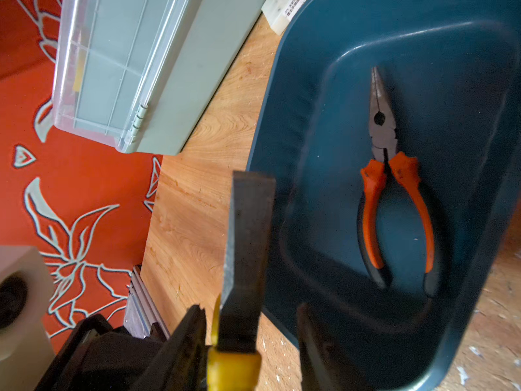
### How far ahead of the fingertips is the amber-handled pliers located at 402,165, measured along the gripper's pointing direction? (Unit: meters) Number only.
0.085

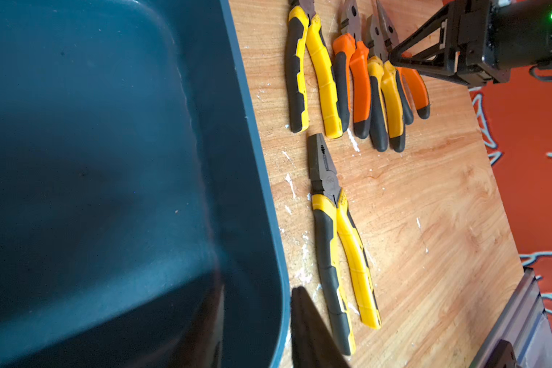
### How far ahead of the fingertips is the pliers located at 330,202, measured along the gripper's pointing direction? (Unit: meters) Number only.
0.117

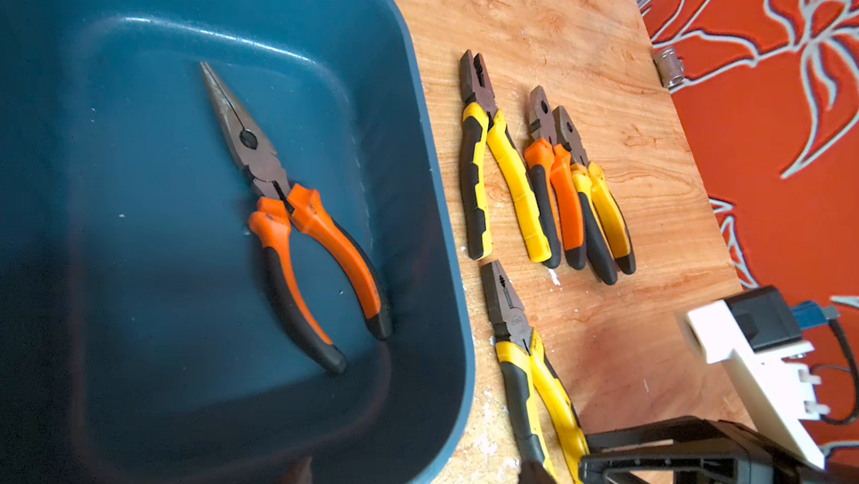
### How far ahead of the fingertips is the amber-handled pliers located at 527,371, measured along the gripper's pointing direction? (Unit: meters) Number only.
0.123

